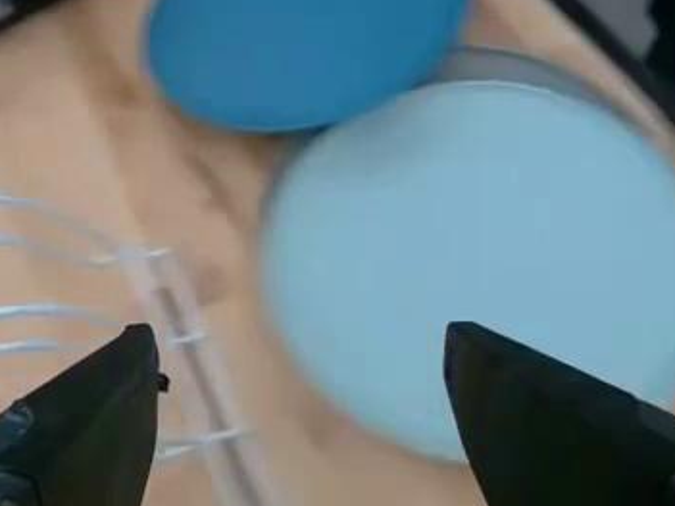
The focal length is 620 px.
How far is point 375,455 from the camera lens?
1.311ft

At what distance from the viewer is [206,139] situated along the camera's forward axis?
502mm

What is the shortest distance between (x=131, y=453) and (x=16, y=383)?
1.365ft

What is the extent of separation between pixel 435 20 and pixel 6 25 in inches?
15.94

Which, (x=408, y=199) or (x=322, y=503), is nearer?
(x=322, y=503)

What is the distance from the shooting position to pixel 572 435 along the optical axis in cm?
7.6

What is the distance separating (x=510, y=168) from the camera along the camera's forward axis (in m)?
0.467

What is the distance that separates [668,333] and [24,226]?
1.549ft

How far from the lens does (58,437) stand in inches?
2.40

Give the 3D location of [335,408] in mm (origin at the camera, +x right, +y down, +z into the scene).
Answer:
(-3, 102, 412)

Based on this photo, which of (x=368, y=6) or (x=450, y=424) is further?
(x=368, y=6)

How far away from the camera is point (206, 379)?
1.402 ft

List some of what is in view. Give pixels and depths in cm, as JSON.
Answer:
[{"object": "medium blue plate", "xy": [304, 6], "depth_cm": 53.1}, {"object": "pale light blue plate", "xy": [493, 266], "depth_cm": 44.0}]

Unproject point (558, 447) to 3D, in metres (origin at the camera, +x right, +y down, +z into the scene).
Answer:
(0.026, 0.023, 0.078)

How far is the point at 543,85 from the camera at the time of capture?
0.492 metres

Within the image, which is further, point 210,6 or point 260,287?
point 210,6

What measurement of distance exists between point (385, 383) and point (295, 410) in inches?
2.43

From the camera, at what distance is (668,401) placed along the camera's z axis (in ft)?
1.311
